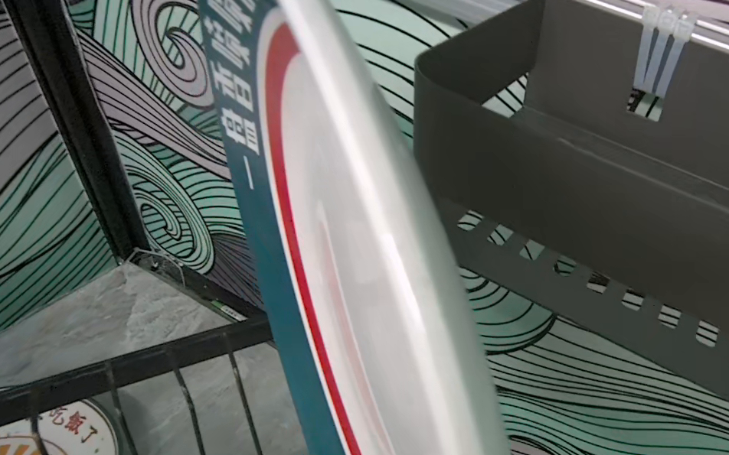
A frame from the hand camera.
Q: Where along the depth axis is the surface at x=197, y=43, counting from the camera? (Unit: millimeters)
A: 503 millimeters
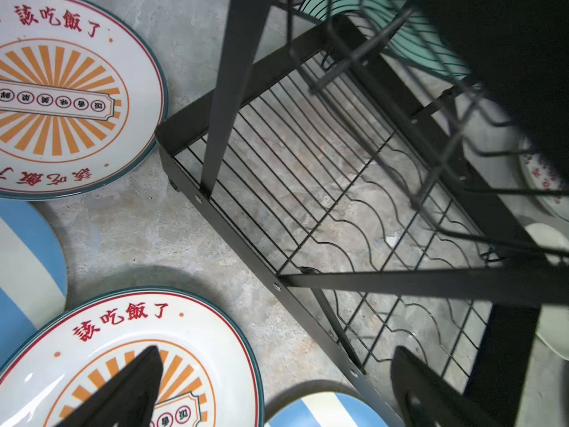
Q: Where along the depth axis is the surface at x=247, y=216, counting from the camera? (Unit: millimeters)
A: 265 millimeters
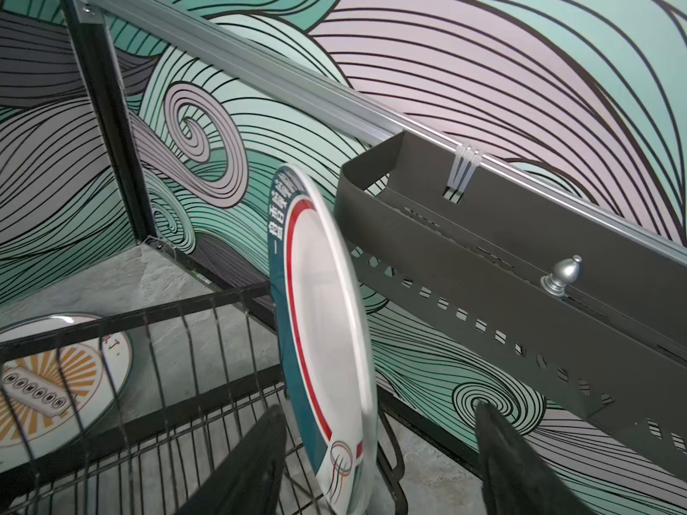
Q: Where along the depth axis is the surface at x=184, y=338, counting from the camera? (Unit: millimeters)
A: 504 millimeters
